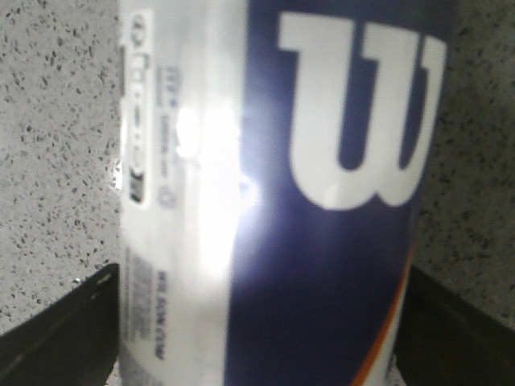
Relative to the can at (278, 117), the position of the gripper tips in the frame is lower.
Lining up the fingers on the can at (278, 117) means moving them 0 cm right and 6 cm up.
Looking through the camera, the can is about 6 cm away.
